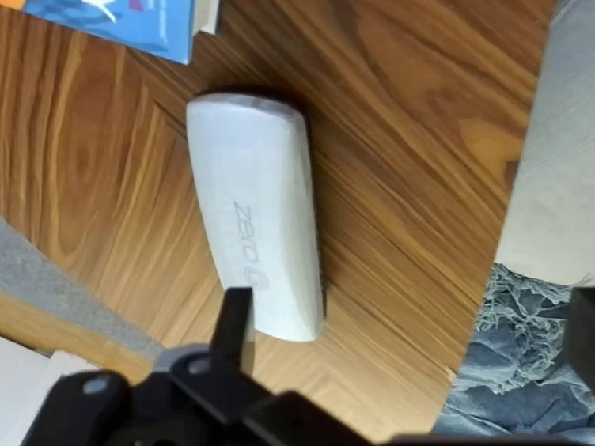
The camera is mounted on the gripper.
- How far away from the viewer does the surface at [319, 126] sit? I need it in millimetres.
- ~288 millimetres
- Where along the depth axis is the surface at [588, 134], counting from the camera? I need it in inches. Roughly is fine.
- ~23 inches
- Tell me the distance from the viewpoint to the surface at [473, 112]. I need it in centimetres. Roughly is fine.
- ~26 centimetres
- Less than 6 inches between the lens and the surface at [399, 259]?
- Nope
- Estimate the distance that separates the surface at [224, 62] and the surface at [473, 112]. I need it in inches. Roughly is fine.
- ~5 inches
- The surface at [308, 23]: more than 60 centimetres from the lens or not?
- Nope
